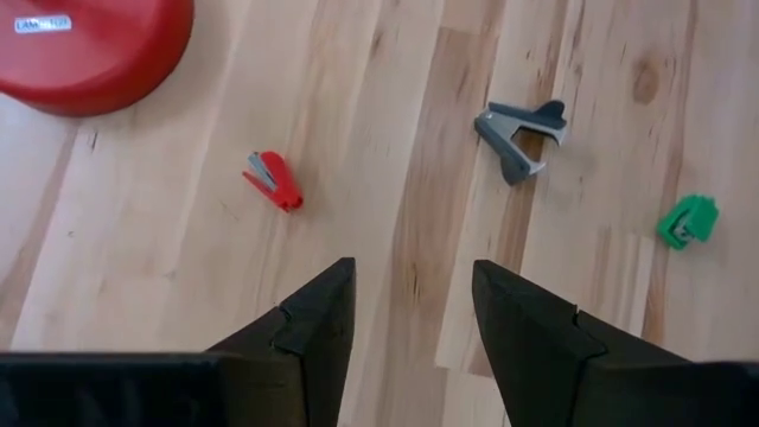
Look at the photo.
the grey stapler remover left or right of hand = right
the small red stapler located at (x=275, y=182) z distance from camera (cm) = 24.3
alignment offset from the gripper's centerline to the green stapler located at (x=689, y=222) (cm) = 18.5 right / 3.0 down
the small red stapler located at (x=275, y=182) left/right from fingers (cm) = 7.8 left
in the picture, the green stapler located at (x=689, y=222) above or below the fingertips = above
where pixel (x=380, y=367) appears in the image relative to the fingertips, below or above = below
